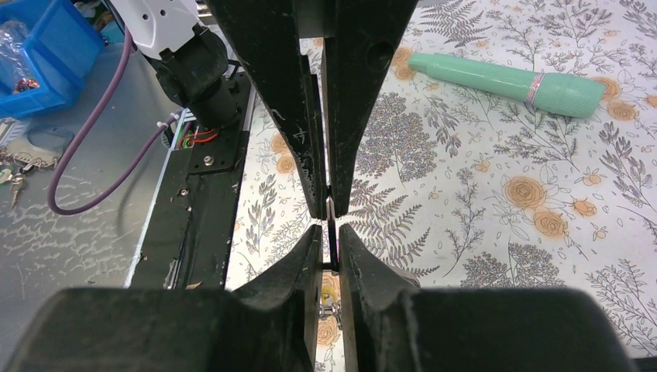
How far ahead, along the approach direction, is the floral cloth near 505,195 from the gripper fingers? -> 14.5 cm from the fingertips.
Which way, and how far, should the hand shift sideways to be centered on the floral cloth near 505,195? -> It's 18.8 cm to the right.
